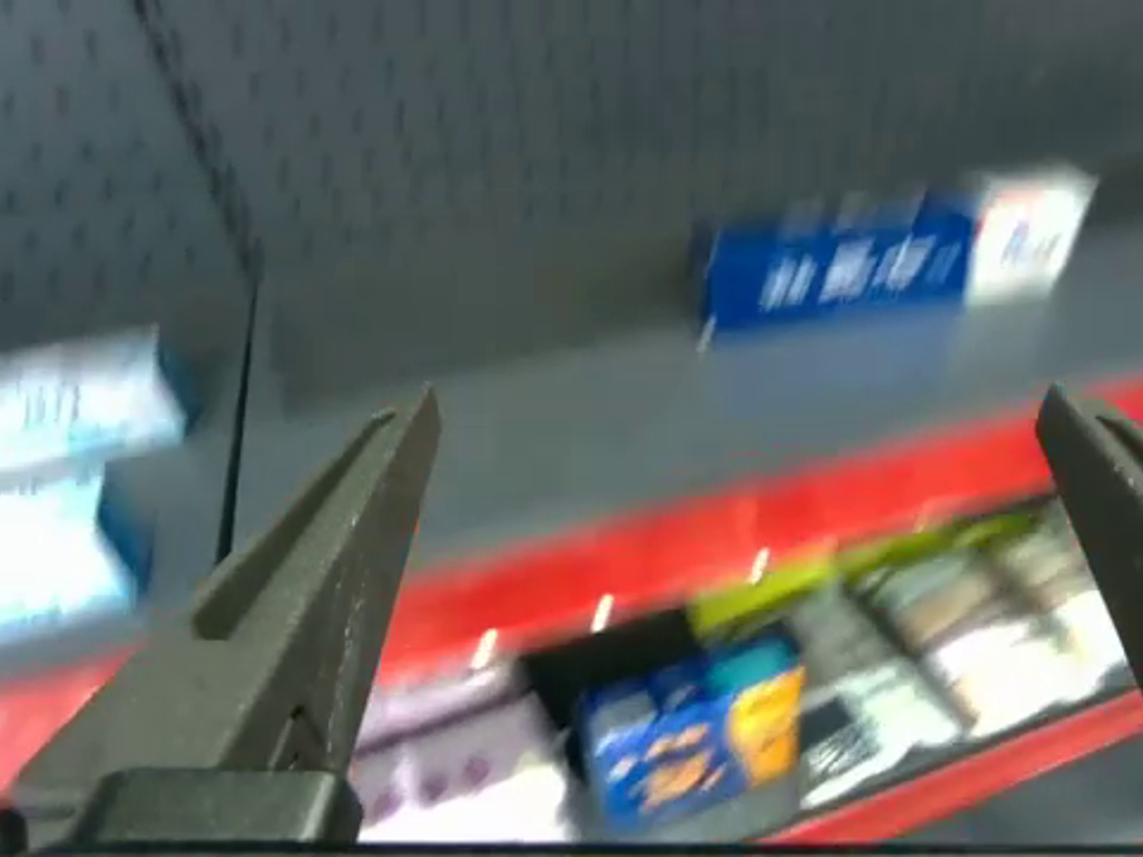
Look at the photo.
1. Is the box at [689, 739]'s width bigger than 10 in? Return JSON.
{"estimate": false}
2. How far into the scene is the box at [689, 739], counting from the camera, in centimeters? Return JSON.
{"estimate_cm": 58.3}
